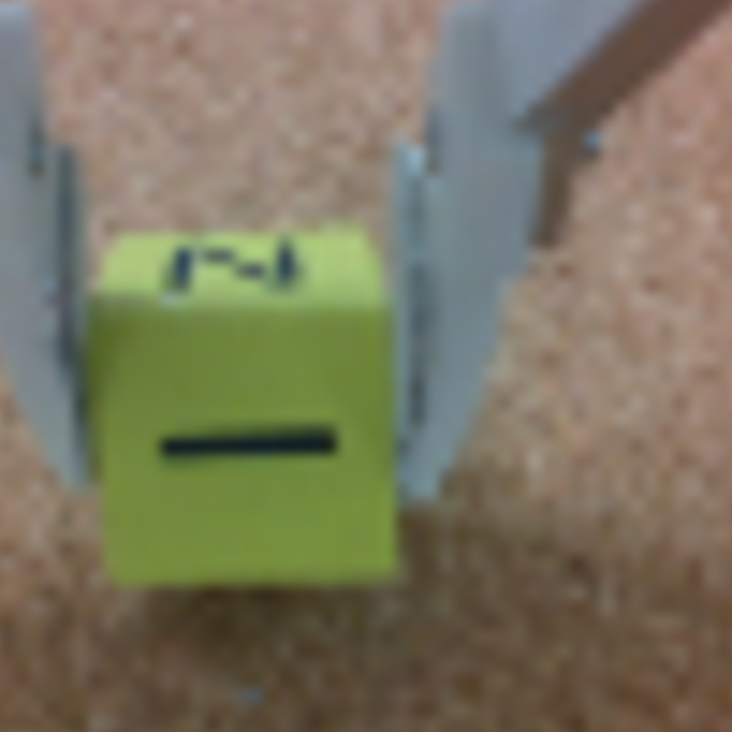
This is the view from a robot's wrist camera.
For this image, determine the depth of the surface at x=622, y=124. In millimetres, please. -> 265 mm
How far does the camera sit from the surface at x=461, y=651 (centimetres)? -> 18.9 cm
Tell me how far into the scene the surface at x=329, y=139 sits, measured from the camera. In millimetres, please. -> 258 mm
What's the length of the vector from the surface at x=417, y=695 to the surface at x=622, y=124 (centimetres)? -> 12.0 cm
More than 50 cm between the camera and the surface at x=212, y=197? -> no
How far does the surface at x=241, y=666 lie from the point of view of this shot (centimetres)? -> 18.7 cm
